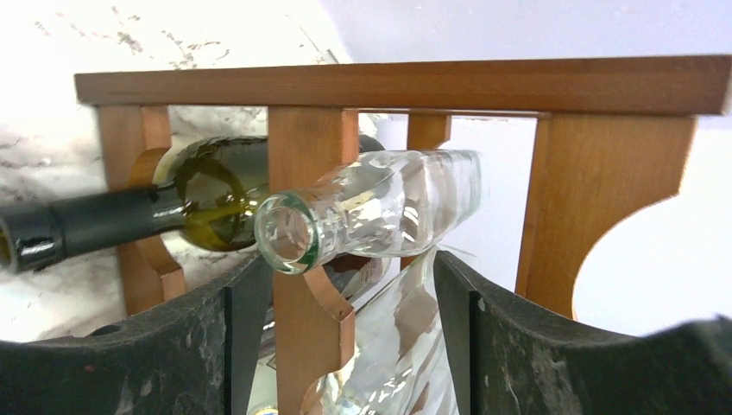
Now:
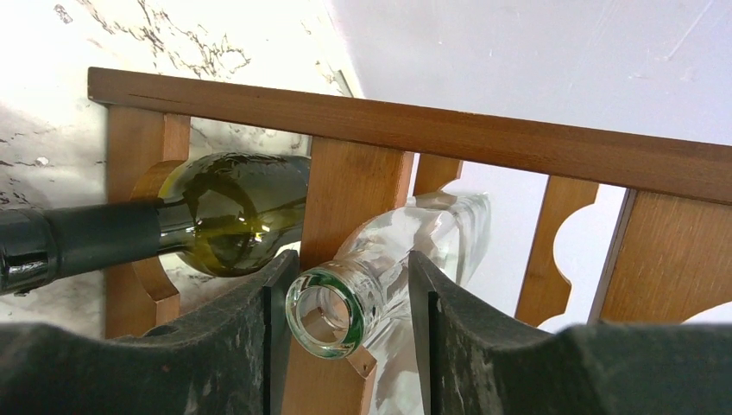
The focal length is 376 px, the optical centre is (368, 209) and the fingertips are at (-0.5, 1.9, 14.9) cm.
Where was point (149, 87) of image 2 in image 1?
[126, 84]
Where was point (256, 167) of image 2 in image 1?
[238, 147]
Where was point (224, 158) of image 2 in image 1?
[208, 143]
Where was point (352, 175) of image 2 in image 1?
[303, 138]
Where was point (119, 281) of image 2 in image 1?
[129, 262]
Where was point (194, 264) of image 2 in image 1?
[194, 242]
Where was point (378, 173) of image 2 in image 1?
[324, 132]
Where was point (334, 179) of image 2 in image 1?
[288, 144]
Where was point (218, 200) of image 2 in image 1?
[206, 181]
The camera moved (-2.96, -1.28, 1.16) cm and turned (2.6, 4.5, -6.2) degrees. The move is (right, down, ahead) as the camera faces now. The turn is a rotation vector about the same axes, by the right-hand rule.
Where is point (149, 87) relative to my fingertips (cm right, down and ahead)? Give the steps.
Match in image 1: (126, 84)
Lens distortion: small
Without the rotation = (126, 84) rotated by (-2.6, -4.5, 6.2) degrees = (101, 69)
Disparity in x = 101 - 149 = -48 px
Pixels from centre = 101 - 368 = -267 px
Depth = (focal length · move right - pixels from centre · move ahead) / disparity = (376 · (-2.96) - (-267) · 1.16) / (-48) = (-1112.96 - (-309.72)) / (-48) = -803.24 / (-48) = 16.7 cm
Right of the camera = (x - centre x) · depth / focal length = (149 - 368) · 16.7 / 376 = -9.7 cm
Down from the camera = (y - centre y) · depth / focal length = (87 - 209) · 16.7 / 376 = -5.4 cm
Offset = (right, down, depth) - fingertips = (-9.7, -5.4, 16.7) - (-0.5, 1.9, 14.9) = (-9.2, -7.3, 1.8) cm
Between the fingers? no
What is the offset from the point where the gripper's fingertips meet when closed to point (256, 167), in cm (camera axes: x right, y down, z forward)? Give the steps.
Match in image 1: (238, 147)
Lens distortion: small
Without the rotation = (238, 147) rotated by (-2.6, -4.5, 6.2) degrees = (212, 147)
Disparity in x = 212 - 256 = -44 px
Pixels from centre = 212 - 368 = -156 px
Depth = (focal length · move right - pixels from centre · move ahead) / disparity = (376 · (-2.96) - (-156) · 1.16) / (-44) = (-1112.96 - (-180.96)) / (-44) = -932 / (-44) = 21.2 cm
Right of the camera = (x - centre x) · depth / focal length = (256 - 368) · 21.2 / 376 = -6.3 cm
Down from the camera = (y - centre y) · depth / focal length = (167 - 209) · 21.2 / 376 = -2.4 cm
Offset = (right, down, depth) - fingertips = (-6.3, -2.4, 21.2) - (-0.5, 1.9, 14.9) = (-5.8, -4.3, 6.3) cm
Between the fingers? no
